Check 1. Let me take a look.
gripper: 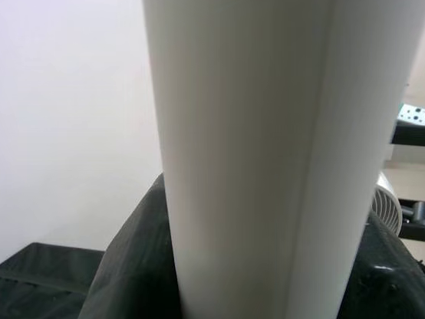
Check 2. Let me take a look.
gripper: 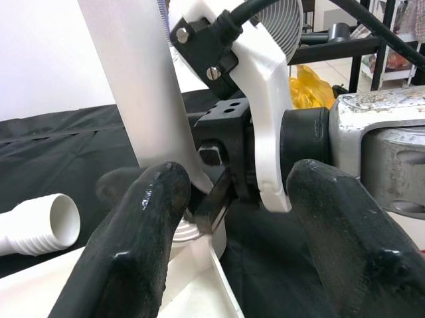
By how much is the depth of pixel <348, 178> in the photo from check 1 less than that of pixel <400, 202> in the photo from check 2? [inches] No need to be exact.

2 inches

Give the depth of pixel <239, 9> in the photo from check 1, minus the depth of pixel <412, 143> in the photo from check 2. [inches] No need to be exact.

-2 inches

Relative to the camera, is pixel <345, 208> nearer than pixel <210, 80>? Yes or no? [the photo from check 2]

yes

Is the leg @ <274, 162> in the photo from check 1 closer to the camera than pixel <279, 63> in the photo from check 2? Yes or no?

yes

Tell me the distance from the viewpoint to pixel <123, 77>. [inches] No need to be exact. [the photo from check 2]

5 inches

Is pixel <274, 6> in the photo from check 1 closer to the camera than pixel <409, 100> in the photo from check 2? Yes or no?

yes

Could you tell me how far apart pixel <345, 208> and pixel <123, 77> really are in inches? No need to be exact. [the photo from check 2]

4 inches

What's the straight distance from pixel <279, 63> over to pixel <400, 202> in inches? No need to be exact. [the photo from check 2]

3 inches

